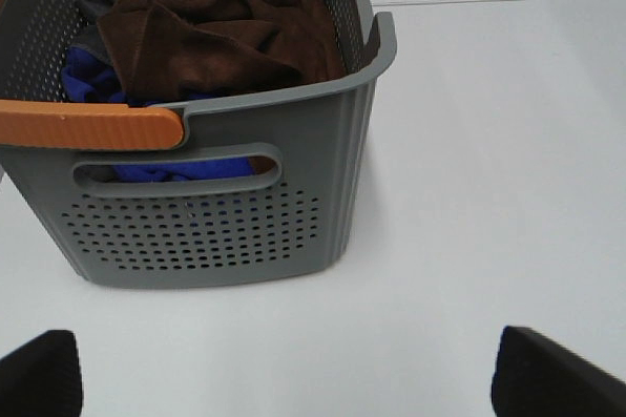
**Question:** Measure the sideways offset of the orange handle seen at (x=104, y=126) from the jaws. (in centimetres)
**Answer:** 9.1 centimetres left

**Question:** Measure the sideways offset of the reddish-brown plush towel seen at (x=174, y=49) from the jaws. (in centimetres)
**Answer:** 8.7 centimetres left

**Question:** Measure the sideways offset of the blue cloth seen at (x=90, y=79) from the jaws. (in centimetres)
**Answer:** 17.4 centimetres left

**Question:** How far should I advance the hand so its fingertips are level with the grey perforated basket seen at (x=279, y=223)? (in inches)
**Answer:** 9.1 inches

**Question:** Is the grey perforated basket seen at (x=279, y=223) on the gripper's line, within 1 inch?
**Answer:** no

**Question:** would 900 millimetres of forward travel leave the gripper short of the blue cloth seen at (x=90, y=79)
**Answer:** no

